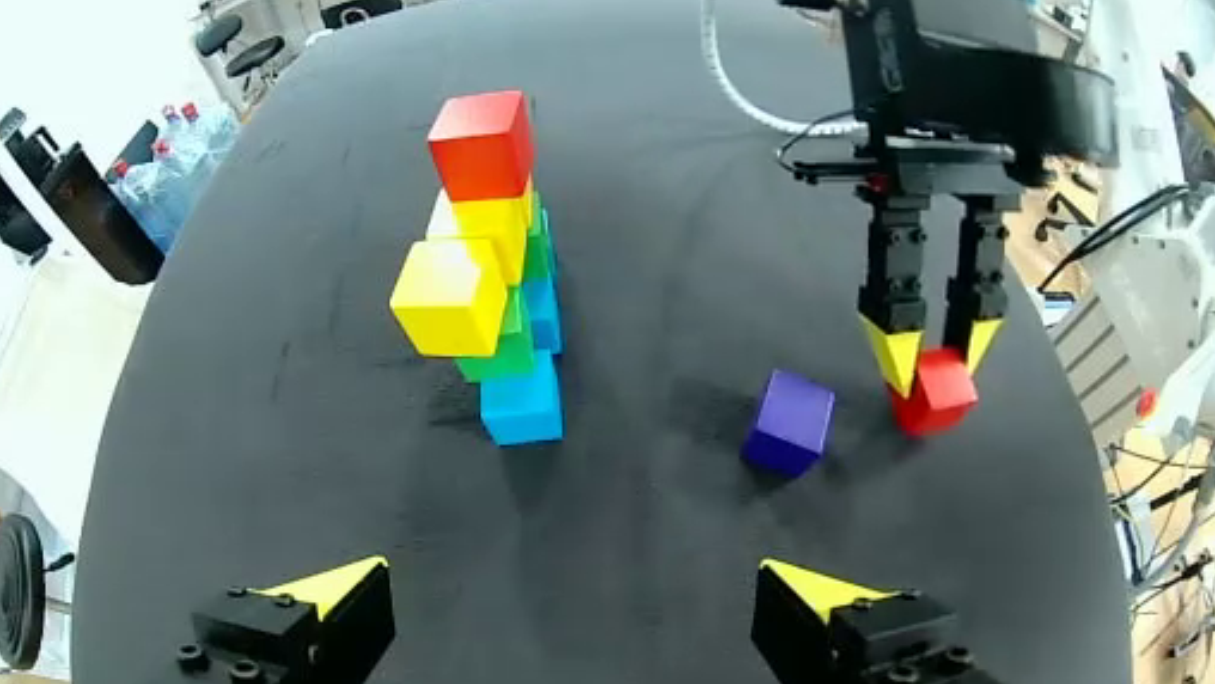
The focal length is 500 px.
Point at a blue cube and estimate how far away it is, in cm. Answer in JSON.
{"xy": [517, 407], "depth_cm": 20.3}
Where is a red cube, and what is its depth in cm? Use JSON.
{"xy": [481, 135], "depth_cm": 15.2}
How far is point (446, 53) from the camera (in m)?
0.448
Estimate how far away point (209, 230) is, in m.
0.349
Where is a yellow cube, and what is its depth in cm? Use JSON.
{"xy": [448, 290], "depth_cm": 15.9}
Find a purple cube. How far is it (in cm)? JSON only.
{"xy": [790, 431], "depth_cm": 18.7}
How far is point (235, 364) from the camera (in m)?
0.269
